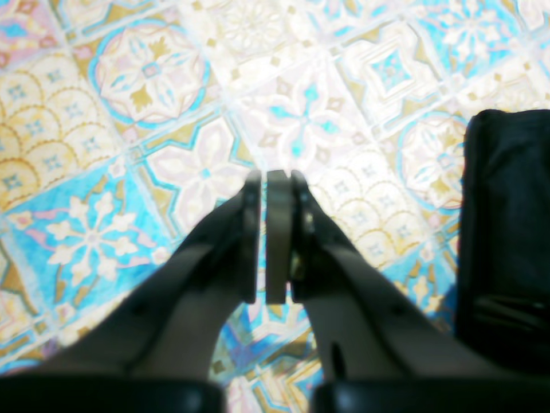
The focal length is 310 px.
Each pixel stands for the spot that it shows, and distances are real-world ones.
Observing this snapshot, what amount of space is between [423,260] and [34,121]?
312 millimetres

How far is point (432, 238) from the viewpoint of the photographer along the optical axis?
0.251m

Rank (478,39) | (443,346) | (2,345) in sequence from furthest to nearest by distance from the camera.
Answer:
(478,39), (2,345), (443,346)

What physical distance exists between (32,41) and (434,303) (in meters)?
0.368

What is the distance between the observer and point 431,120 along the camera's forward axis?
0.873ft

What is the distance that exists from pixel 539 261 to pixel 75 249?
366 mm

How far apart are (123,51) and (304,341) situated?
25.8 centimetres

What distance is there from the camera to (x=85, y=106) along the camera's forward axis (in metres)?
0.231

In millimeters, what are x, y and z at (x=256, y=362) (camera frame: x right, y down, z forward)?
(-13, 111, 220)

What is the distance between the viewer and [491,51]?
0.932ft

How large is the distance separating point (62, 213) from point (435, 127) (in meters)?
0.299

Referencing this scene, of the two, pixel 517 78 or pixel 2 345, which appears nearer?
pixel 2 345

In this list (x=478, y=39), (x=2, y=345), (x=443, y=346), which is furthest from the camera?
(x=478, y=39)

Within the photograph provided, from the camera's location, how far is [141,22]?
9.65 inches

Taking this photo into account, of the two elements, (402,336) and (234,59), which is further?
(234,59)

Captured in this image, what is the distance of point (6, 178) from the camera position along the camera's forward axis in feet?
0.711

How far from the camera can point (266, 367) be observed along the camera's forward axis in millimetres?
220

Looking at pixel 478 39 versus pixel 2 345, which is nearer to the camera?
pixel 2 345

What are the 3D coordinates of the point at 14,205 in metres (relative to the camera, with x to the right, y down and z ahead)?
(-0.181, -0.001, 0.215)

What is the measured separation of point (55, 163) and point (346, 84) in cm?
23.2

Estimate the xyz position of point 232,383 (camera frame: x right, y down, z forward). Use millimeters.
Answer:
(-30, 124, 216)

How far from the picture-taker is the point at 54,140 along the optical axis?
0.224 meters

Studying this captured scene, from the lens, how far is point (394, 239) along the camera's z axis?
0.246 m
